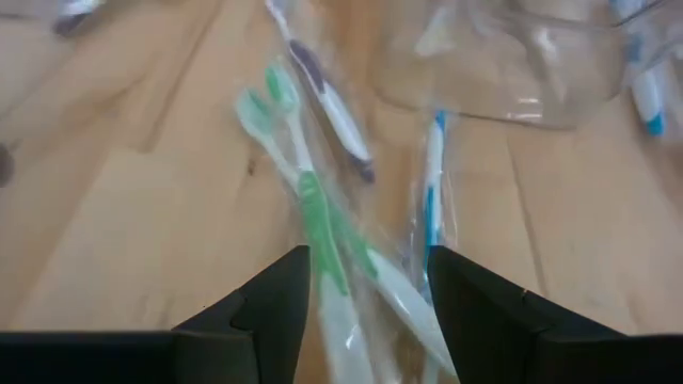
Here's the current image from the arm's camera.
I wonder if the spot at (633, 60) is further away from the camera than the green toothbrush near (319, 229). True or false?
true

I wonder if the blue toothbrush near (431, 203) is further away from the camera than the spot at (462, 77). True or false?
false

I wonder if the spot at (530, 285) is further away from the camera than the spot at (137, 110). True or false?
false

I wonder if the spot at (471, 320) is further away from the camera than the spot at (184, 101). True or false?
false

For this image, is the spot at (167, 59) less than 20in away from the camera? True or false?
true

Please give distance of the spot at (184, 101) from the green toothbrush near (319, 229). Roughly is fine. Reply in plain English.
Straight-line distance, the spot at (184, 101) to the green toothbrush near (319, 229): 4in.

